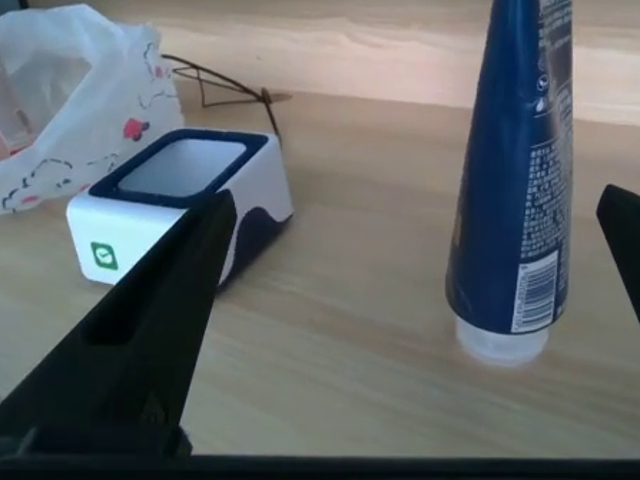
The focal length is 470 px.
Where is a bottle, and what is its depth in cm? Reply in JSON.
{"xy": [507, 278], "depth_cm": 19.1}
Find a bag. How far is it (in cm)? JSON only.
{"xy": [116, 102], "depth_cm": 42.6}
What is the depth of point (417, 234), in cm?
34.4
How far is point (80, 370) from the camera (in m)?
0.068
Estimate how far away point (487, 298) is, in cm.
20.1
